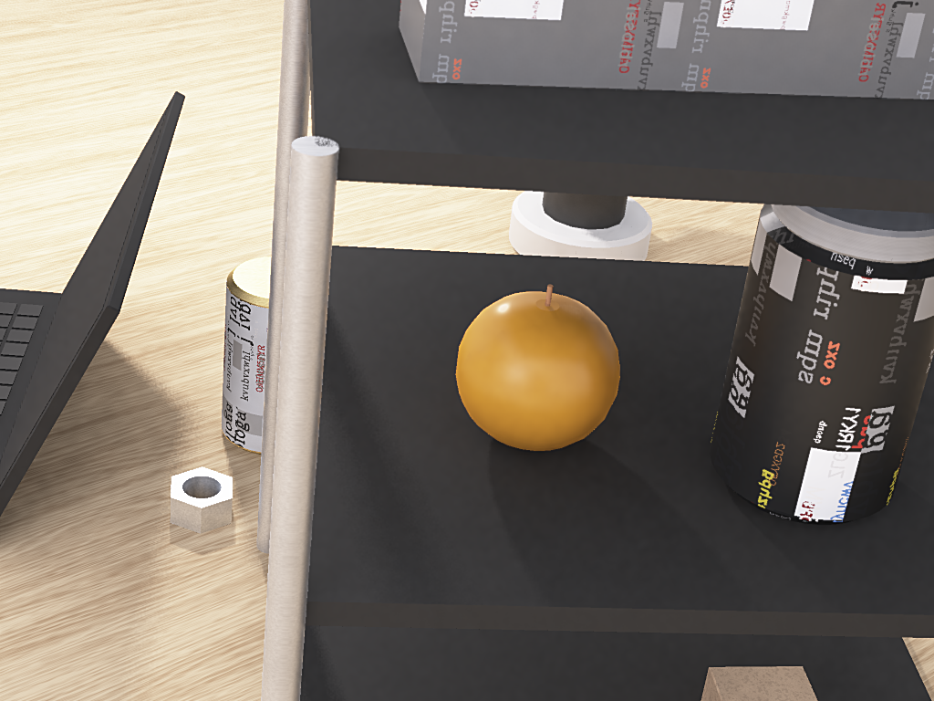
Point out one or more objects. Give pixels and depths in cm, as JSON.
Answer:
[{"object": "nut", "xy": [201, 500], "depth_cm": 106.2}]

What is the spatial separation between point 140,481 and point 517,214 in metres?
0.460

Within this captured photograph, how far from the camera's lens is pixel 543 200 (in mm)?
1444

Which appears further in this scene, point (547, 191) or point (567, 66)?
point (567, 66)

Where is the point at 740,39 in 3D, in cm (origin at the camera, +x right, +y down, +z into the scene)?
(10.6, -12.1, 65.5)

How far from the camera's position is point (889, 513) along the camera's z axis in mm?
786

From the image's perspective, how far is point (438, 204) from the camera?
1.509 m

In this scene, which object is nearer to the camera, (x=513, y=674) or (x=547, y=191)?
(x=547, y=191)

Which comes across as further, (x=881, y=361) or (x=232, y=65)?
(x=232, y=65)

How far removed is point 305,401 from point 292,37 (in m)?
0.315

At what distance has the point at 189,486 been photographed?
42.69 inches

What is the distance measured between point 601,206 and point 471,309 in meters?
0.520

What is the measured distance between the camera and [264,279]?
3.628 feet

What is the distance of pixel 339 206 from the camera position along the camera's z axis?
4.869 ft

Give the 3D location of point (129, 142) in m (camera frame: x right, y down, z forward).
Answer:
(-0.310, -0.191, 1.552)

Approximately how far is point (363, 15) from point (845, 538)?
0.316m

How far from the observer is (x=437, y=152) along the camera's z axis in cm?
59.0

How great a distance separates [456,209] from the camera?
150.4 cm
